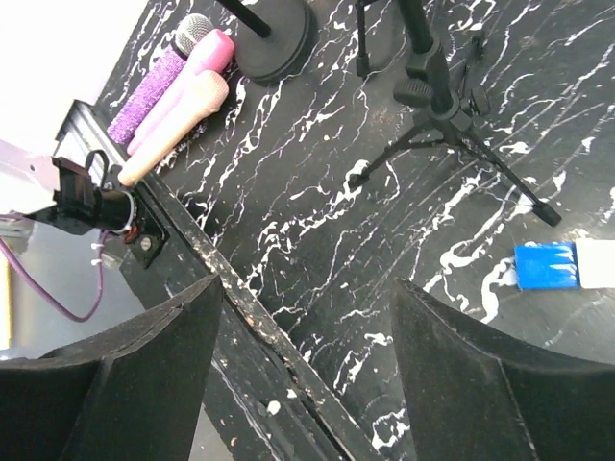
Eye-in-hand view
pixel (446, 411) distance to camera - 0.086 m
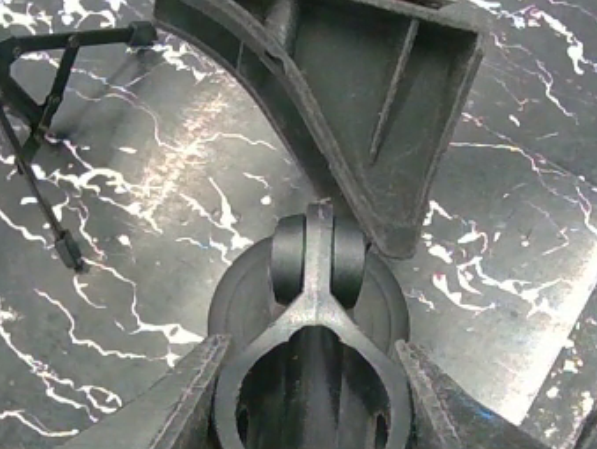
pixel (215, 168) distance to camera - 0.439 m
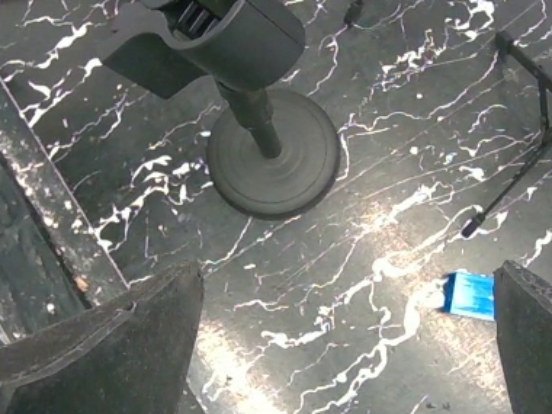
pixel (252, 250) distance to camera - 0.472 m
